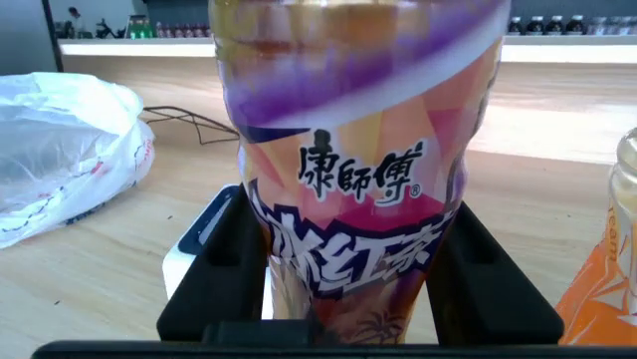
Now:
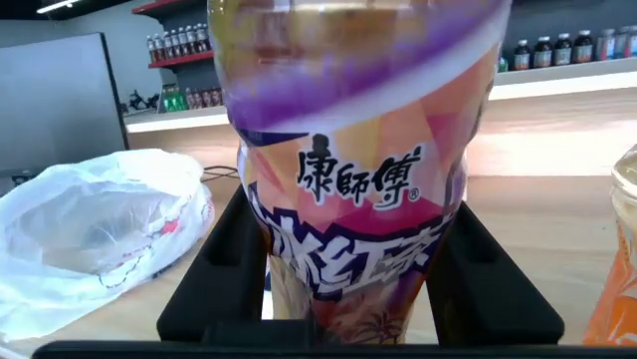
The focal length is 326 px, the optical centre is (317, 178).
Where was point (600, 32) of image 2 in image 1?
[592, 19]
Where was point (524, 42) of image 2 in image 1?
[517, 19]
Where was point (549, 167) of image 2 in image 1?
[523, 147]
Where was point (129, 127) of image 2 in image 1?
[65, 47]
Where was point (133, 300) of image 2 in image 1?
[37, 247]
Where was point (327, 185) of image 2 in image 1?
moved
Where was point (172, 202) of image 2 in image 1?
[110, 141]
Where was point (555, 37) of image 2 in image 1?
[548, 18]
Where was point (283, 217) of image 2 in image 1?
on the gripper
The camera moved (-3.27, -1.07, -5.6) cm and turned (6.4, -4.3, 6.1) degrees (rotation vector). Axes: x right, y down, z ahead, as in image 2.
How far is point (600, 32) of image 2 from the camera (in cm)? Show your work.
Match in image 1: (592, 19)
Lens distortion: small
With the camera's turn undone = (592, 19) rotated by (-6.4, 4.3, -6.1) degrees = (603, 24)
Parallax in y = 24 - 32 = -8 px, too small to triangulate
Depth ≈ 149.8 cm
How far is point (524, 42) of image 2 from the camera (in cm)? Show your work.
Match in image 1: (517, 19)
Lens distortion: small
With the camera's turn undone = (517, 19) rotated by (-6.4, 4.3, -6.1) degrees = (524, 35)
Parallax in y = 35 - 42 = -7 px, too small to triangulate
Depth ≈ 157.6 cm
